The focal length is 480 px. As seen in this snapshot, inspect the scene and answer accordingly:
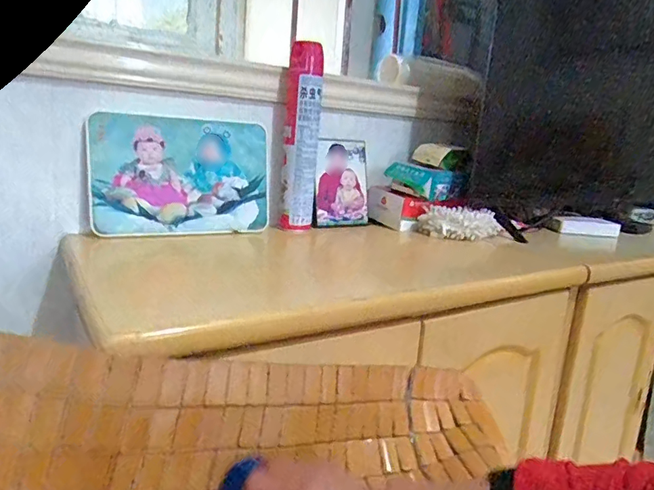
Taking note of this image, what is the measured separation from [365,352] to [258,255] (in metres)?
0.397

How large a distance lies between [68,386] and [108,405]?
0.112 ft

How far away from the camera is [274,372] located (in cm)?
49.1

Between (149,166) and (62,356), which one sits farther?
(149,166)

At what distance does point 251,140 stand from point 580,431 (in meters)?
0.971

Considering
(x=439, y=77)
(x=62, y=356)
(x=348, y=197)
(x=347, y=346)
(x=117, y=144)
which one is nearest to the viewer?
(x=62, y=356)

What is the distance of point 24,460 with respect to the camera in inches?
14.90

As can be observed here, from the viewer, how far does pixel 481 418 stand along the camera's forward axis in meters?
0.621

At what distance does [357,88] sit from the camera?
1.009 m

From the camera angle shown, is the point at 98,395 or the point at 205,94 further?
the point at 205,94

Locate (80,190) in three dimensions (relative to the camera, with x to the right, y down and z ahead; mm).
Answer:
(-394, -87, 768)

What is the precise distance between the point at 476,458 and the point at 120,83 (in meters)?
0.756

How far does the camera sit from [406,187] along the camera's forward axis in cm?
98.8

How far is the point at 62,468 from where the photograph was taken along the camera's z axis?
1.275ft

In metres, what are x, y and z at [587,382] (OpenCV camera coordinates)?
(0.562, 0.295, 1.034)

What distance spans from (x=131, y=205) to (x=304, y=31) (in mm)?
815

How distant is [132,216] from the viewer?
773mm

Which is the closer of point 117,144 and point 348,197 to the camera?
point 117,144

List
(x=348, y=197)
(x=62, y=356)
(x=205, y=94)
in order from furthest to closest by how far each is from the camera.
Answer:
(x=348, y=197), (x=205, y=94), (x=62, y=356)

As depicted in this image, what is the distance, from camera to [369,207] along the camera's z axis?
3.436 ft

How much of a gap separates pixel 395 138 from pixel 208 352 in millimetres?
728

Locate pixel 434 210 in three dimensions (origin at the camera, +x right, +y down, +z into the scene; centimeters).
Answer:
(22.0, -7.1, 98.1)

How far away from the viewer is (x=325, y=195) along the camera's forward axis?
97.0 centimetres
